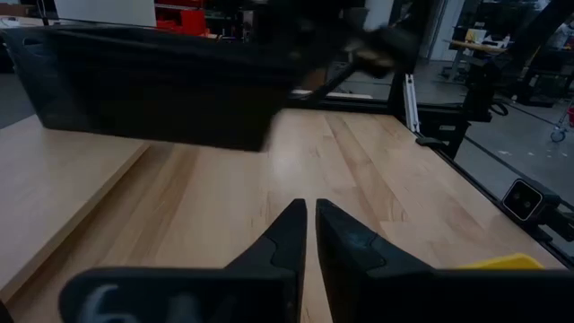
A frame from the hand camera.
At what distance from the camera does pixel (560, 91) appear? Roughly is fine. About 3811 millimeters.
180 millimeters — is pixel (178, 171) closer than that to the camera? No.
Pick the farther one: pixel (376, 219) or pixel (544, 81). Pixel (544, 81).
How far is it from pixel (178, 171) over to pixel (85, 197)? Roughly is fine. About 136 millimeters.
I'd like the distance from the camera to pixel (533, 232). Roughly is fine. About 367 millimeters.
Depth comparison between pixel (247, 171) and pixel (85, 197): which is farther? Pixel (247, 171).
Not the pixel distance, the real one: how far is pixel (247, 171) from pixel (376, 219)? Roughly is fine. About 199 millimeters.
